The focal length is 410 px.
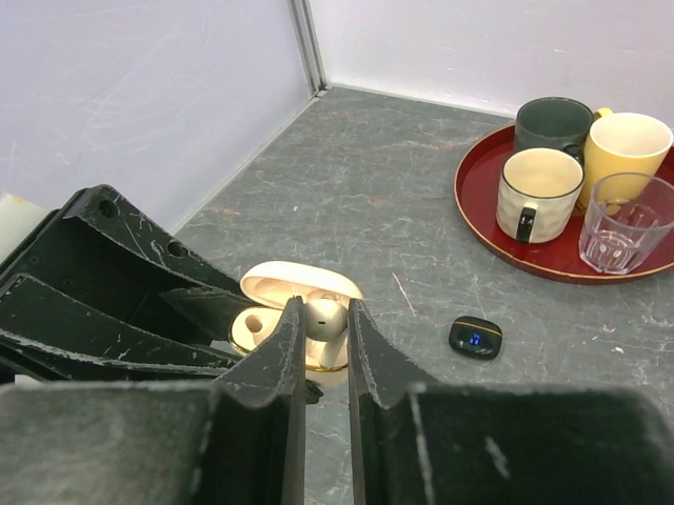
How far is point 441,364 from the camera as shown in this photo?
443 mm

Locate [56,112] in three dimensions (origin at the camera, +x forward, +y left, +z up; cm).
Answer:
(52.7, 36.1, 18.3)

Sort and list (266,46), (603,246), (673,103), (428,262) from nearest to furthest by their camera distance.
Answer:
(603,246) → (428,262) → (673,103) → (266,46)

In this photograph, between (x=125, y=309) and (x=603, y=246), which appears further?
(x=603, y=246)

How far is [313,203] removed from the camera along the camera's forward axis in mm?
642

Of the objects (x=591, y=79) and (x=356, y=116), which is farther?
(x=356, y=116)

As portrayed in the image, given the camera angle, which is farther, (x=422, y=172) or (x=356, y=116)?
(x=356, y=116)

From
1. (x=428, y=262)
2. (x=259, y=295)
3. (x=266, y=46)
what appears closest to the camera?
(x=259, y=295)

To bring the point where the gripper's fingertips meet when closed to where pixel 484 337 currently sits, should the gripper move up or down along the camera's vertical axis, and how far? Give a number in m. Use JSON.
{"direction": "down", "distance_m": 0.068}

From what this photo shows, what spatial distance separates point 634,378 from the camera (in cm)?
39.8

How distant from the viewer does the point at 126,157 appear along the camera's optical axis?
2.050ft

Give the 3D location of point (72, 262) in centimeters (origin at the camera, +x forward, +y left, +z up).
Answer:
(16.8, 10.8, -0.4)

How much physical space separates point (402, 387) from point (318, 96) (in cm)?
87.5

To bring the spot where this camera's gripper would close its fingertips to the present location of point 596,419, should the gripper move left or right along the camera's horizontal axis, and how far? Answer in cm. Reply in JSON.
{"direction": "right", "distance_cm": 2.2}

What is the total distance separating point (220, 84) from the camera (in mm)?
718

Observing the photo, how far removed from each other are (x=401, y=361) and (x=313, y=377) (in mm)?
84

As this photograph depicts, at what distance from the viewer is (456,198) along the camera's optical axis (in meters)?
0.56

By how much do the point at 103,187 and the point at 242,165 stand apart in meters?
0.59

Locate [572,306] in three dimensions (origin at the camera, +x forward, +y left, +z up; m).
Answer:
(0.456, -0.265, -0.060)

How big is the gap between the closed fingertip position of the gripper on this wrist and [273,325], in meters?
0.04

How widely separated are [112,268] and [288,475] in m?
0.15

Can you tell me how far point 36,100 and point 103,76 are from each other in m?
0.09

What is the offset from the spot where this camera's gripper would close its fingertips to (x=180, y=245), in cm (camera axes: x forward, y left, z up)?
(3.9, 6.9, 2.4)

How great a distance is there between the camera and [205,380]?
164 millimetres

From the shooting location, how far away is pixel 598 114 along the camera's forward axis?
20.05 inches

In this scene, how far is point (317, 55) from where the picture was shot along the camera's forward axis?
0.86 m

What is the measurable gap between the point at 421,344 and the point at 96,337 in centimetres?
36.9
